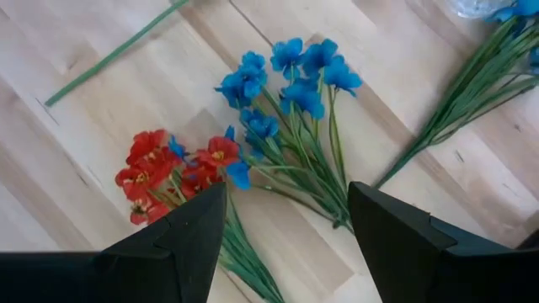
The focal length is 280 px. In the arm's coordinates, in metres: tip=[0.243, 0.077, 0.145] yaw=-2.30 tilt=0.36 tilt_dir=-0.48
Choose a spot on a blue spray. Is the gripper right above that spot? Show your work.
Blue spray: pixel (291, 93)
Where the gripper would land: (295, 169)
Error right in the image: about -0.003 m
Error up in the image: about 0.064 m
Image right, in the arm's axes = (cos(yaw), sin(yaw)) = (cos(-2.30), sin(-2.30)) = (-0.666, -0.746)
Image up, in the arm's axes = (-sin(yaw), cos(yaw)) = (0.746, -0.666)
Move = error right * image right + error up * image up = -0.003 * (-0.666, -0.746) + 0.064 * (0.746, -0.666) = (0.050, -0.040) m
New position = tip + move = (0.243, 0.077) + (0.050, -0.040) = (0.293, 0.037) m
Distance to move = sqrt(0.050^2 + (-0.040)^2) = 0.064 m
Lined up (within 0.02 m)? 0.064 >= 0.02, so no
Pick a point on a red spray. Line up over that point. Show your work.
Red spray: pixel (164, 168)
Where the gripper would land: (295, 169)
Error right in the image: about -0.097 m
Error up in the image: about 0.003 m
Image right, in the arm's axes = (cos(yaw), sin(yaw)) = (cos(-2.30), sin(-2.30)) = (-0.666, -0.746)
Image up, in the arm's axes = (-sin(yaw), cos(yaw)) = (0.746, -0.666)
Move = error right * image right + error up * image up = -0.097 * (-0.666, -0.746) + 0.003 * (0.746, -0.666) = (0.067, 0.070) m
New position = tip + move = (0.243, 0.077) + (0.067, 0.070) = (0.310, 0.147) m
Distance to move = sqrt(0.067^2 + 0.070^2) = 0.097 m
Lined up to begin with (within 0.02 m)? 0.097 >= 0.02, so no
